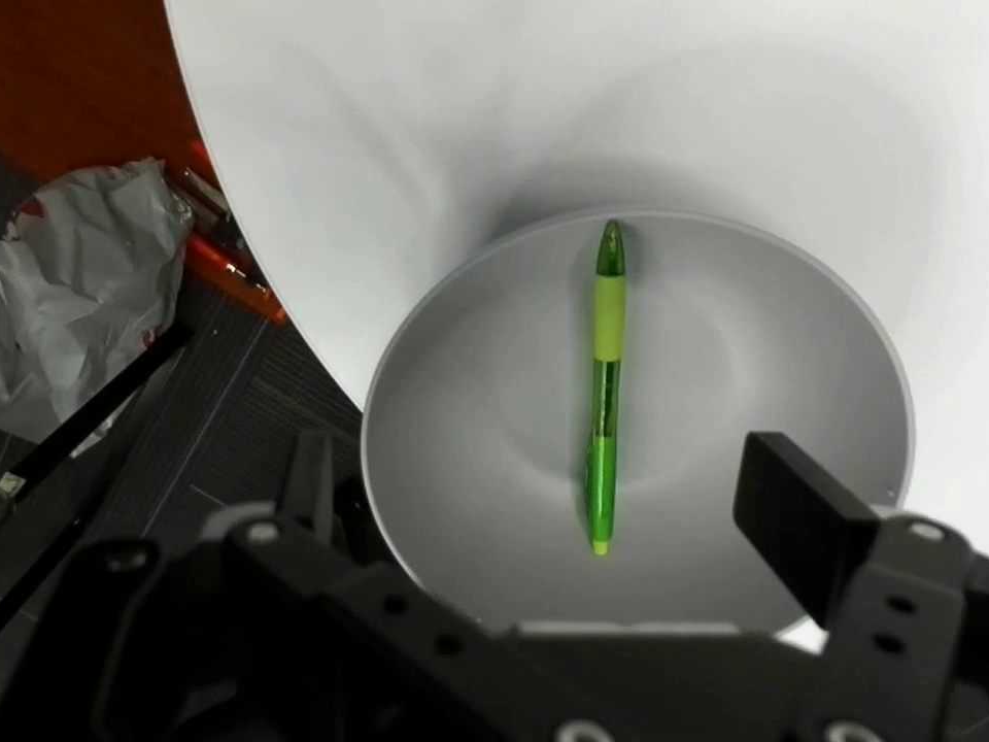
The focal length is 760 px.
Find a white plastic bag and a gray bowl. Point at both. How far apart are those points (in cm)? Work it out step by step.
White plastic bag: pixel (79, 274), depth ~ 89.2 cm
Gray bowl: pixel (757, 348), depth ~ 28.5 cm
Difference in the image plane ~ 51.6 cm
Depth difference = 89.2 - 28.5 = 60.7 cm
Total distance = sqrt(difference in the image plane**2 + depth difference**2) = sqrt(51.6**2 + 60.7**2) = 79.7 cm
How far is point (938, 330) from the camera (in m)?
0.281
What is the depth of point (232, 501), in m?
1.315
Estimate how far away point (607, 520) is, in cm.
30.7
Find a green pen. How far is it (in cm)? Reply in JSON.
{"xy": [611, 264], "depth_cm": 26.3}
